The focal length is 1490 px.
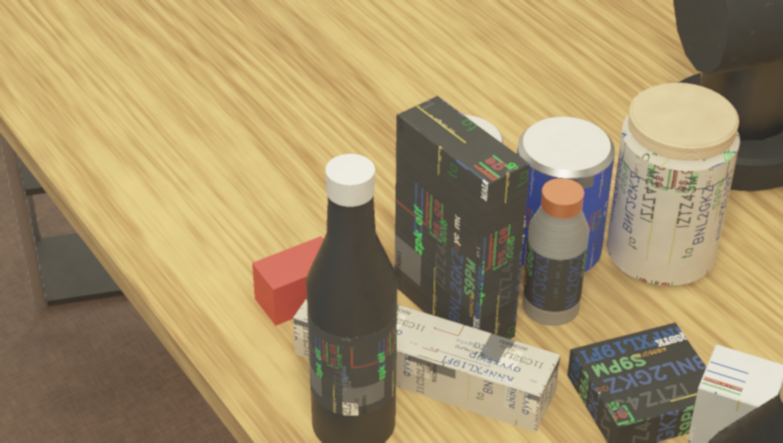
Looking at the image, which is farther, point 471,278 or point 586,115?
point 586,115

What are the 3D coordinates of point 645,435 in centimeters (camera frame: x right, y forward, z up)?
(17.7, 104.0, -14.9)

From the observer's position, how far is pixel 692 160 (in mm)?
1088

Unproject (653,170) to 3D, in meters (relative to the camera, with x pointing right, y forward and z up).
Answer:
(0.193, 1.100, 0.038)

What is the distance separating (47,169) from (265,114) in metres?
0.198

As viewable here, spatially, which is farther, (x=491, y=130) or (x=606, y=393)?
(x=491, y=130)

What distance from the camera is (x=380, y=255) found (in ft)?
3.122

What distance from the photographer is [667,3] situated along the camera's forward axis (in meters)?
1.485

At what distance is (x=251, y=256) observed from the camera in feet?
3.926

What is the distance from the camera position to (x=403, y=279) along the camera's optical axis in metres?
1.152

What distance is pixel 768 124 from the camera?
125.0 centimetres

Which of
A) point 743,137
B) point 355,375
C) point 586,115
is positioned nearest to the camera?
point 355,375

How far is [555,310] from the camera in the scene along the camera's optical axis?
112.8cm

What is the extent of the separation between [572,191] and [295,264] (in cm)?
21.8

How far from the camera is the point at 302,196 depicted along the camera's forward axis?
1254 millimetres

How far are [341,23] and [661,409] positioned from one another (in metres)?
0.578

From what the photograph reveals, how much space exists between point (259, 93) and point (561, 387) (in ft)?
1.435

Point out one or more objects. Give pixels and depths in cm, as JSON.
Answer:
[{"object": "bottle", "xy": [352, 315], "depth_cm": 95.4}]
